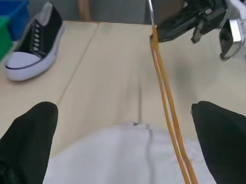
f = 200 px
If I drew a straight line from the point at (x=105, y=62) to the point at (x=187, y=64), how long would it be, in inches? No need to be exact.
=> ~7 inches
How far away from the viewer does the point at (x=203, y=11) sit, in inches? No need to be exact.
=> ~10 inches
Roughly how far is the point at (x=59, y=36) from the point at (x=94, y=52) in the actual scene, in inches? No need to be exact.
=> ~5 inches
